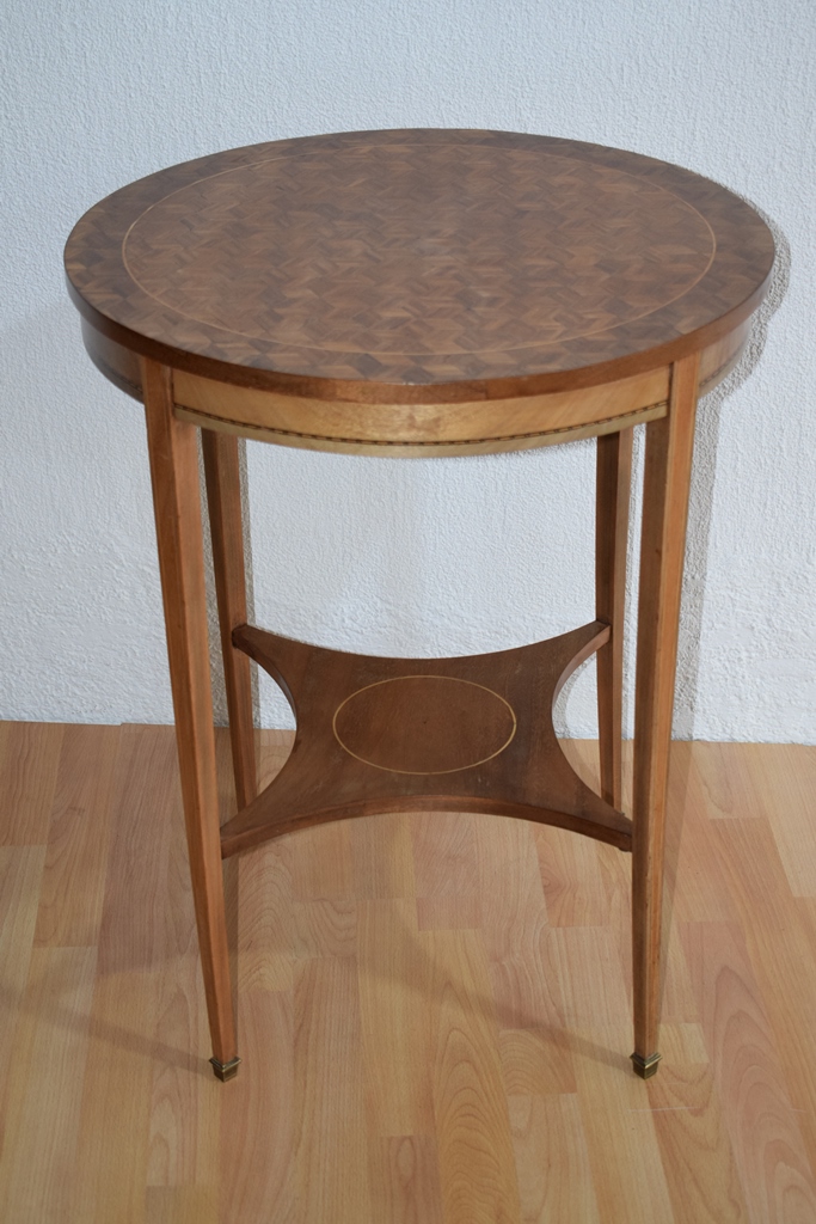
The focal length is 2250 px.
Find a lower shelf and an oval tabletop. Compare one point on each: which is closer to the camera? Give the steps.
Lower shelf: pixel (423, 738), depth ≈ 214.6 cm
Oval tabletop: pixel (418, 267), depth ≈ 178.8 cm
Comparison: 178.8 < 214.6
Answer: oval tabletop
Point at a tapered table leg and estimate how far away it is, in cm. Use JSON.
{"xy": [657, 689], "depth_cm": 185.6}
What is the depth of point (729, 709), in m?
2.521
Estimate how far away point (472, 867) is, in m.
2.323
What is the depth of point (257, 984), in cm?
216.6
